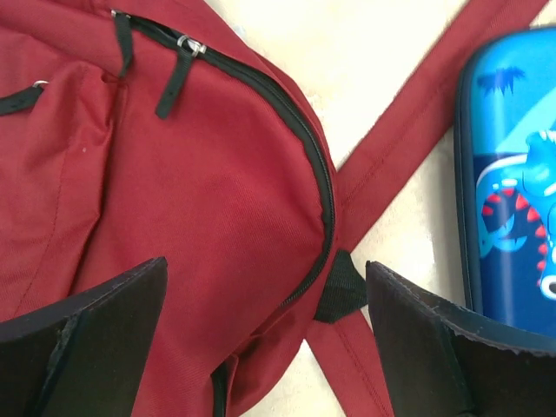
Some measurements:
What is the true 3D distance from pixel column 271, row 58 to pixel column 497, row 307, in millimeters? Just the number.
215
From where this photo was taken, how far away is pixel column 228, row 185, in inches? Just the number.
8.2
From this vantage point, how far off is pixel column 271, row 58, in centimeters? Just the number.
24.0
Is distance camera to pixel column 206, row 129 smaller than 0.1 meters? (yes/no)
no
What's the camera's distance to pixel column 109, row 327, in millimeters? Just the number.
98
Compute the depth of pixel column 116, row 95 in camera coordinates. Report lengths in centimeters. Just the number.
23.6
